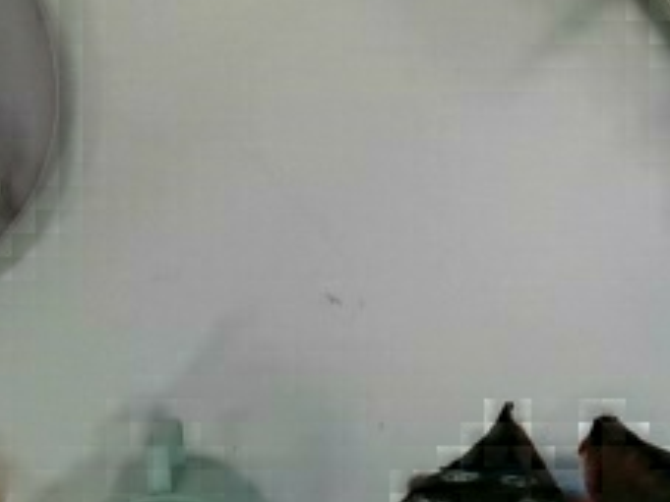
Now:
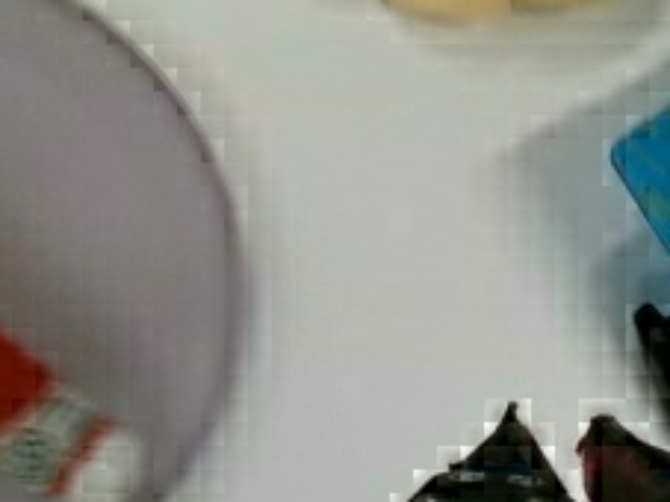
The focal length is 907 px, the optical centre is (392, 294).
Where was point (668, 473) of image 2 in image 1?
on the gripper
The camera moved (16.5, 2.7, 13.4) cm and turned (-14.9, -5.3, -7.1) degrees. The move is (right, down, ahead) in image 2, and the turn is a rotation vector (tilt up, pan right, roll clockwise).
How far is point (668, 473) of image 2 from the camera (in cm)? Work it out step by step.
Match in image 1: it moves with the camera, so can't triangulate
Depth by eye ≈ 14.1 cm
